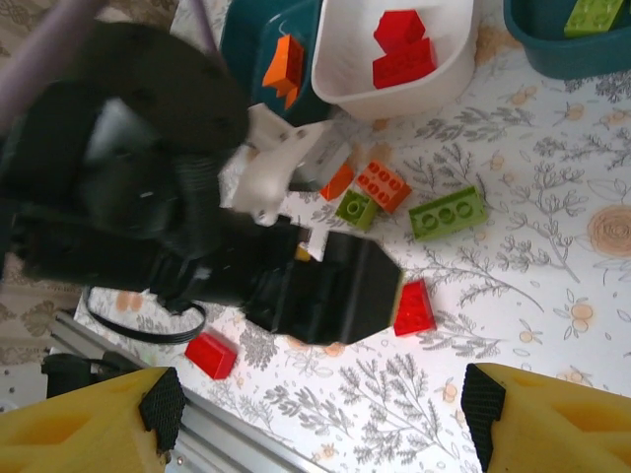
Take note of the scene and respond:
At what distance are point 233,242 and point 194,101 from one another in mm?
87

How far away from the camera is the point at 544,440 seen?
63mm

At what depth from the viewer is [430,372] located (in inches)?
12.86

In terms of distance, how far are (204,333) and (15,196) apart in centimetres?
37.5

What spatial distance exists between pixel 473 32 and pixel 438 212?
0.517 feet

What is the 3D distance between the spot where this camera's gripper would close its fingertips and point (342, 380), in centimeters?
29.5

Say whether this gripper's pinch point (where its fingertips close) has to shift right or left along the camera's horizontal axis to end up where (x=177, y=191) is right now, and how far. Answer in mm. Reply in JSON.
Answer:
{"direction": "left", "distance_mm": 50}

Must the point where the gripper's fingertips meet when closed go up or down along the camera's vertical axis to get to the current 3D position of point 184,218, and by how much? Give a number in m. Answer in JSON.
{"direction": "up", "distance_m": 0.043}

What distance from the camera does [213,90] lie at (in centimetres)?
13.9

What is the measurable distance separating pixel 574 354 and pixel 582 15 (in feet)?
0.877

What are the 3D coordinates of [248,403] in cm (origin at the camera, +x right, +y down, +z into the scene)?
(-7.7, 18.5, 42.5)

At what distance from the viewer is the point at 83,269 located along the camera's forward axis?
0.164 m

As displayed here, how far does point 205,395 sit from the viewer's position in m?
0.463

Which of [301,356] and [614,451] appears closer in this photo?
[614,451]

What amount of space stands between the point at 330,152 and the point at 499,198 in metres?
0.175

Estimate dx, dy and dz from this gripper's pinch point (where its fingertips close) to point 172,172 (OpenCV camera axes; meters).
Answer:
(-0.049, -0.056, 0.033)

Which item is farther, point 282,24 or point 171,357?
point 282,24

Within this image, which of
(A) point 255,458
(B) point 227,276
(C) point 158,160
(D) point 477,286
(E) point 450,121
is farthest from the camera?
(A) point 255,458

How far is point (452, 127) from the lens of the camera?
373 mm

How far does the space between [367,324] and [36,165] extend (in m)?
0.167

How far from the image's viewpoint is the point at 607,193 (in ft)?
0.944

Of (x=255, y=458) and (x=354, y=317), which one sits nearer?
(x=354, y=317)

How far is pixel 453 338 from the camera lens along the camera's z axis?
32.3 centimetres

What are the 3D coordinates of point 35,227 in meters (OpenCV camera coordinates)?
(-0.110, -0.004, 0.148)

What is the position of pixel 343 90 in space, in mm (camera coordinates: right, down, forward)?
(28, -164, 431)

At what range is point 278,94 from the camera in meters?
0.516

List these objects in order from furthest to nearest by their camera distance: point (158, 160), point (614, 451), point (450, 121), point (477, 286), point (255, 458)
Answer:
1. point (255, 458)
2. point (450, 121)
3. point (477, 286)
4. point (158, 160)
5. point (614, 451)
